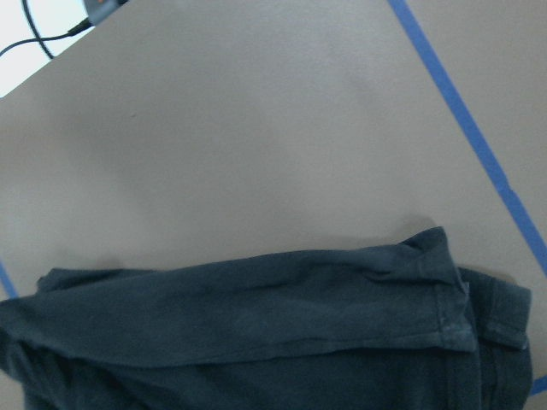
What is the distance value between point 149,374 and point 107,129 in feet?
0.702

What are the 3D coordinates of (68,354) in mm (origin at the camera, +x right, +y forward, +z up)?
(-167, 320, -122)

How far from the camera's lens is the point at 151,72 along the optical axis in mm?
345

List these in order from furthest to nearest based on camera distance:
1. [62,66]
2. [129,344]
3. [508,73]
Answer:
[62,66]
[129,344]
[508,73]

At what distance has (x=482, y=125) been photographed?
290mm

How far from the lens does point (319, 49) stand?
12.35 inches

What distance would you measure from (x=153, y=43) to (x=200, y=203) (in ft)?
0.478

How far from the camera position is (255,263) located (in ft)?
1.031

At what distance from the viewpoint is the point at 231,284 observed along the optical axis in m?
0.318

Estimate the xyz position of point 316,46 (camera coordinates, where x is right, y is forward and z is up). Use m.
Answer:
(0.033, 0.314, 0.125)

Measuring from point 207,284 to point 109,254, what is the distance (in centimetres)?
10.6

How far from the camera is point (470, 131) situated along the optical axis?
292 millimetres

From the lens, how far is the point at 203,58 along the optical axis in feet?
1.097

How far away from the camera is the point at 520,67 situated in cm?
28.3

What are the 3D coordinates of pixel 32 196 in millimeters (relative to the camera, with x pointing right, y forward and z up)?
(-231, 375, 7)

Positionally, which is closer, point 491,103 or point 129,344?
point 491,103

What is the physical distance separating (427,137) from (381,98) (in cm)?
4.6

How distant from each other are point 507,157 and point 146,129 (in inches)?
11.43

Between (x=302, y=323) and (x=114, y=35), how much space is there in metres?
0.295

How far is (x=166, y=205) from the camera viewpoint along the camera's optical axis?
34.7 centimetres

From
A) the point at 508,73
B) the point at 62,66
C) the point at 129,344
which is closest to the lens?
the point at 508,73

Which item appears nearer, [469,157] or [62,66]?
[469,157]
